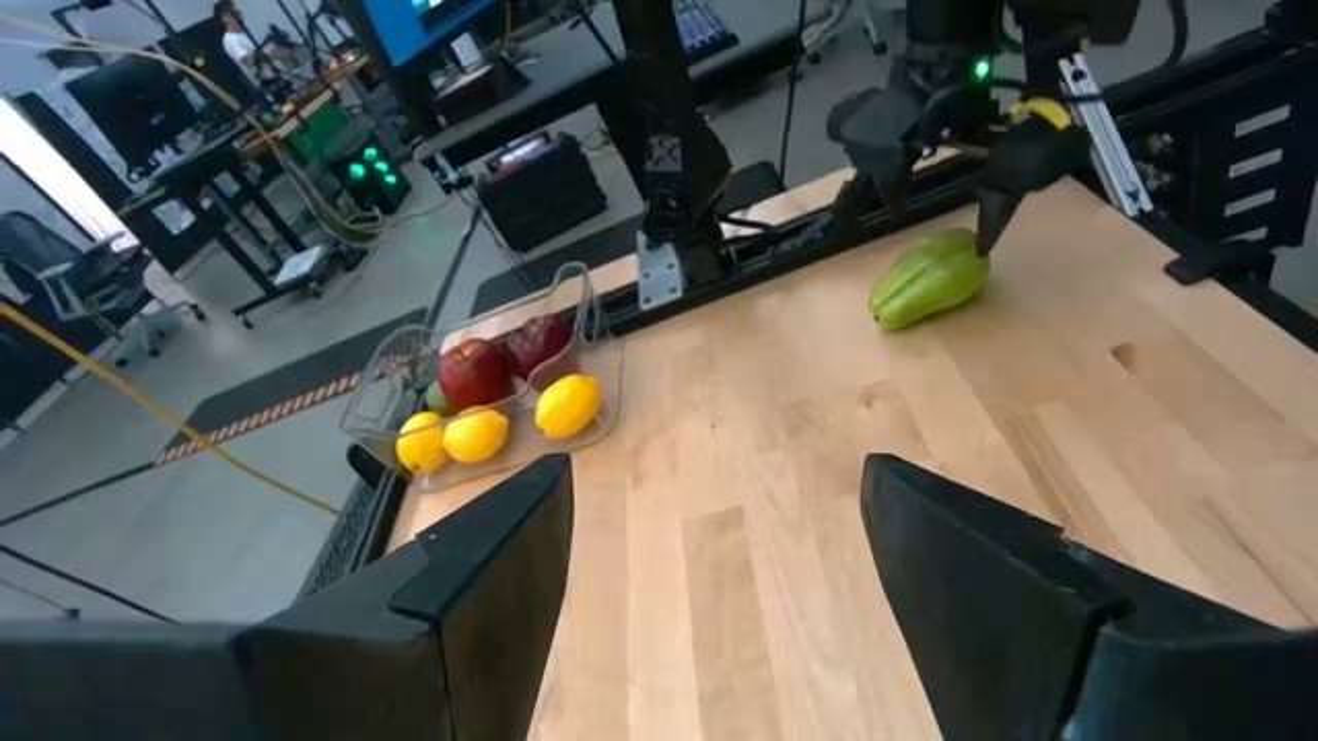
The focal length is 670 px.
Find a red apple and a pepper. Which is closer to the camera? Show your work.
Red apple: pixel (474, 363), depth ≈ 66.7 cm
Pepper: pixel (935, 278), depth ≈ 54.2 cm
Comparison: 54.2 < 66.7
Closer: pepper
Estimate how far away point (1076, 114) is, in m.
0.600
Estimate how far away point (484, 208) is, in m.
3.285
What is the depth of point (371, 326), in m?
3.467
